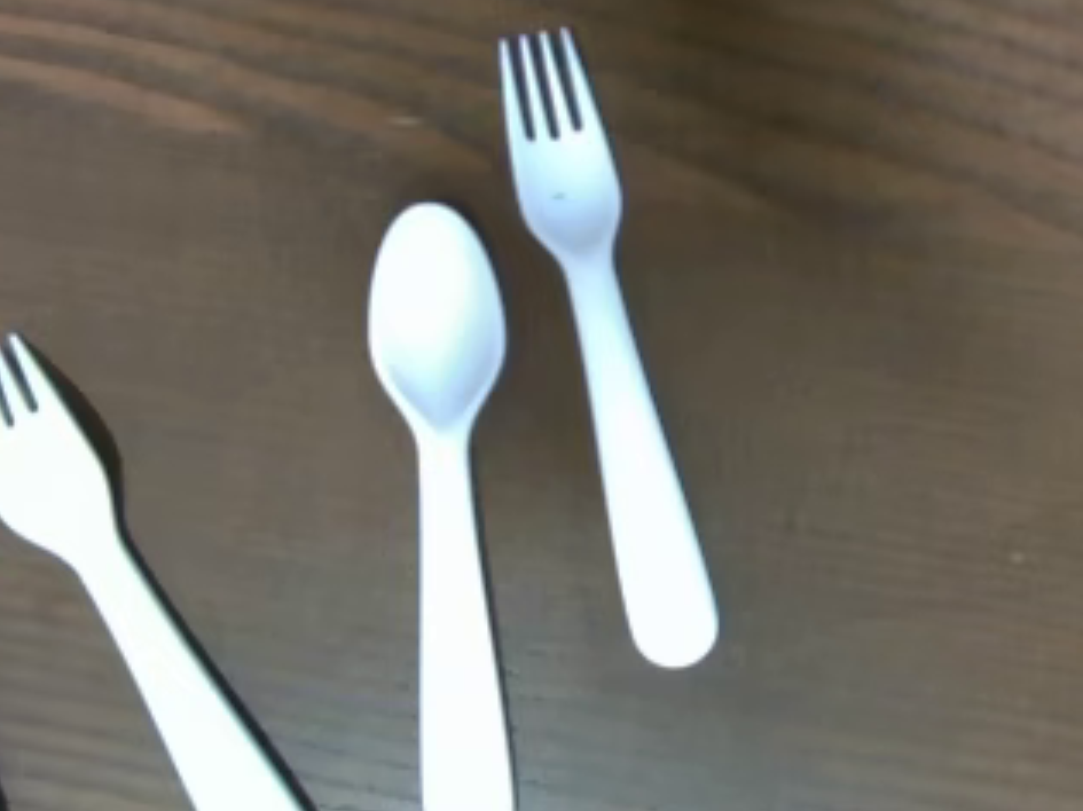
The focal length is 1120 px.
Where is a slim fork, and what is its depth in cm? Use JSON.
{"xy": [555, 128], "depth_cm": 28.1}
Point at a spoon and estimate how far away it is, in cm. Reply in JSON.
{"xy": [431, 304], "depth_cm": 27.4}
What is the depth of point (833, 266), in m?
0.29
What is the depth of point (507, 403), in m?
0.28
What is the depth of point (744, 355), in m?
0.29
